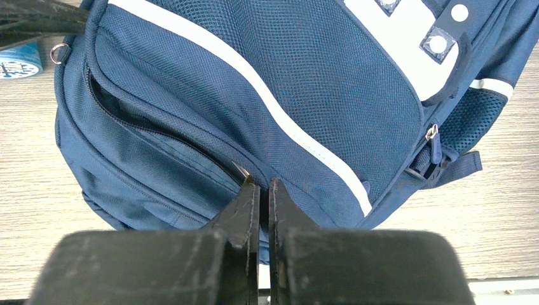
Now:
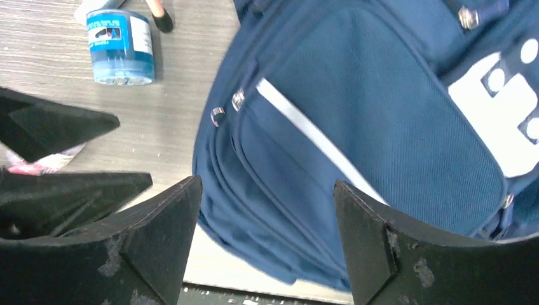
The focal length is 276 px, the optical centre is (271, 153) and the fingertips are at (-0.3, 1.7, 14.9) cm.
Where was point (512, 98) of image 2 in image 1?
[409, 17]
